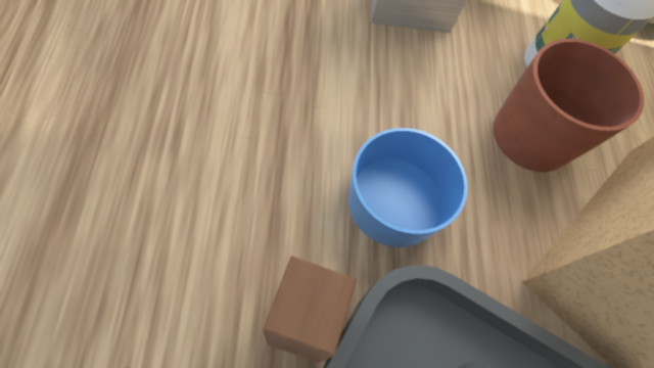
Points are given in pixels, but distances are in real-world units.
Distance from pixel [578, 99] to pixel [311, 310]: 236 millimeters
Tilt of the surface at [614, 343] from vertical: 0°
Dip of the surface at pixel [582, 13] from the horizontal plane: 90°
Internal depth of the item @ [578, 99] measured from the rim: 55 millimeters
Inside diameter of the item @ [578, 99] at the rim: 60 millimeters
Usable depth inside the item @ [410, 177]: 30 millimeters
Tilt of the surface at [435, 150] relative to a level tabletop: 87°
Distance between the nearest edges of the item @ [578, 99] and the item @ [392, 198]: 52 millimeters
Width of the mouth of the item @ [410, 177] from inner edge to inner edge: 60 millimeters
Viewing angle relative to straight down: 26°
